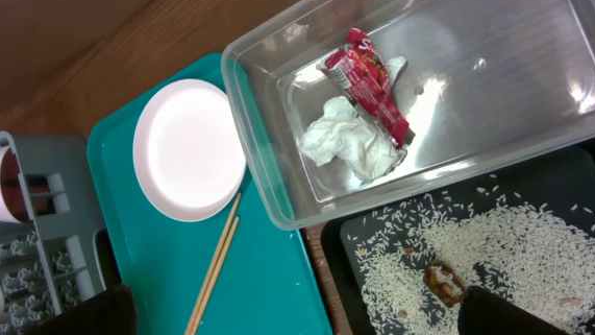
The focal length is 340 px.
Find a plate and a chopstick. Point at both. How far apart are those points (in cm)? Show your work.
Plate: at (189, 160), depth ≈ 46.6 cm
Chopstick: at (234, 206), depth ≈ 43.7 cm
Gap across the image ≈ 9.2 cm
Depth gap = 46.6 - 43.7 = 2.9 cm
Total distance = sqrt(gap across the image^2 + depth gap^2) = sqrt(9.2^2 + 2.9^2) = 9.6 cm
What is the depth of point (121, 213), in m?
0.52
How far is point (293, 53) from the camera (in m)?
0.37
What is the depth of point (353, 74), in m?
0.36
